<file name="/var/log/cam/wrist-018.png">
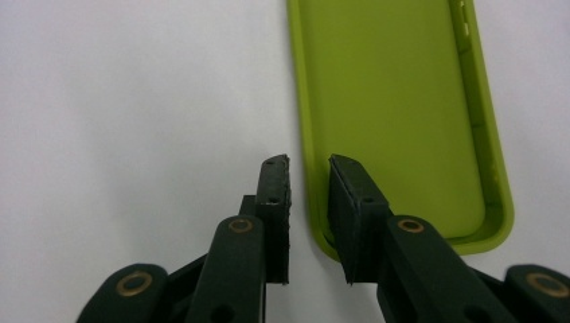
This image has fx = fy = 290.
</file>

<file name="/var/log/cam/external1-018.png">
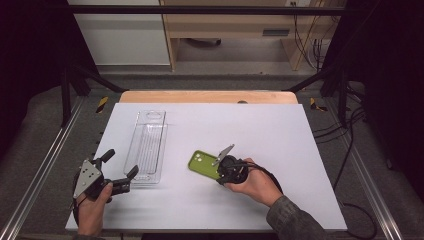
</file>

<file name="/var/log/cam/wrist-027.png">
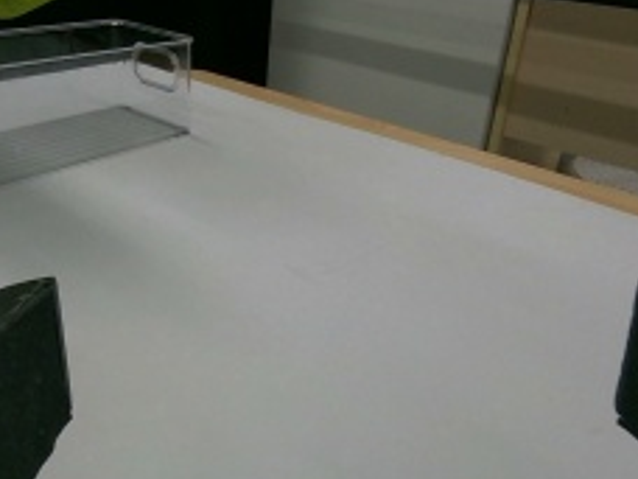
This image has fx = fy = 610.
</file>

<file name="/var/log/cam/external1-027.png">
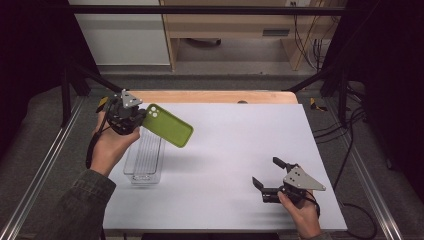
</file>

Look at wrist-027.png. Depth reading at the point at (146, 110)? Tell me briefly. Looks like 44.5 centimeters.
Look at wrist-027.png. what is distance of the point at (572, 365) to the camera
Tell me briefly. The depth is 26.0 centimeters.
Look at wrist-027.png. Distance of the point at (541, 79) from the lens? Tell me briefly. Approximately 146.3 centimeters.
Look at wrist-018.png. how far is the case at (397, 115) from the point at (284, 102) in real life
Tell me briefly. The distance is about 4.9 centimeters.
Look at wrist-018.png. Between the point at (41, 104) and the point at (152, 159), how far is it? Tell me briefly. I get 5.6 centimeters.
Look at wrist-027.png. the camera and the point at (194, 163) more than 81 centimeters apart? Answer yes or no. no
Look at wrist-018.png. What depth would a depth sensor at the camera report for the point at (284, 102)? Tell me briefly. Looks like 12.7 centimeters.
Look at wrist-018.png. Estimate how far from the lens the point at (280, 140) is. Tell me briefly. About 12.4 centimeters.
